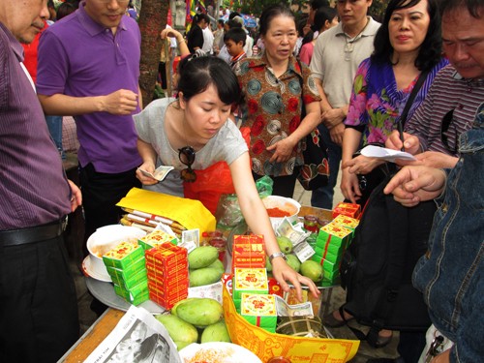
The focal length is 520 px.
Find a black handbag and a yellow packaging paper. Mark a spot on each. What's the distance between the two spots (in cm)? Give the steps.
Black handbag: pixel (386, 266), depth ≈ 154.5 cm
Yellow packaging paper: pixel (170, 208), depth ≈ 175.0 cm
Gap in the image plane ≈ 68.8 cm
Depth gap = 175.0 − 154.5 = 20.5 cm
Straight-line distance = √(gap in the image plane² + depth gap²) = √(68.8² + 20.5²) = 71.8 cm
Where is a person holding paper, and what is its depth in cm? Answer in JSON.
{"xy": [207, 146], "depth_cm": 192.7}
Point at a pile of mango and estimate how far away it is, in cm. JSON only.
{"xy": [196, 321], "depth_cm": 139.5}
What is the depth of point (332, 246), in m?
1.629
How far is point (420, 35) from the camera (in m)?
1.964
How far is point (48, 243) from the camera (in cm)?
156.5
